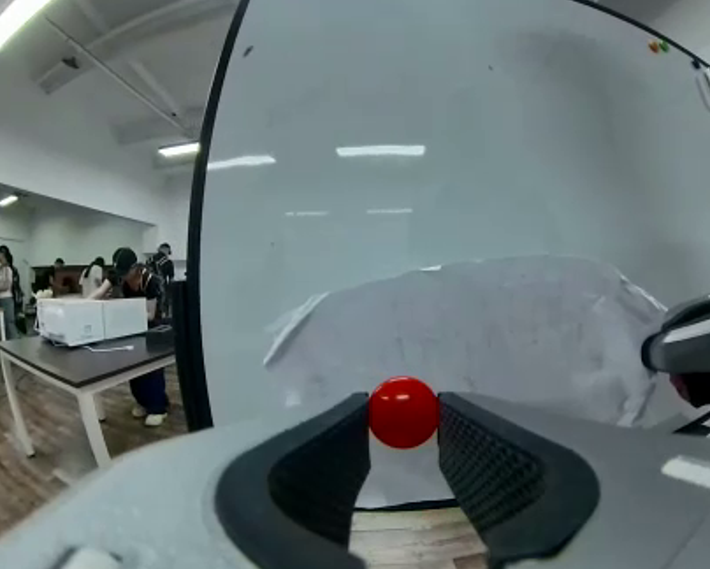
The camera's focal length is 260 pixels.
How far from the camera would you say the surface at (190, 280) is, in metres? Estimated at 0.355 m.
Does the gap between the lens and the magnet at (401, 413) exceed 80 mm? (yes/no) Yes
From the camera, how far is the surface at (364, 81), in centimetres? Close to 31.3 cm.
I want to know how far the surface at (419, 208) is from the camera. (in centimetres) That's 30.5 cm.
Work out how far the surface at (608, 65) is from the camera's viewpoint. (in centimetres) About 24.7 cm.
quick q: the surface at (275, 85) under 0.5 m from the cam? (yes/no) Yes
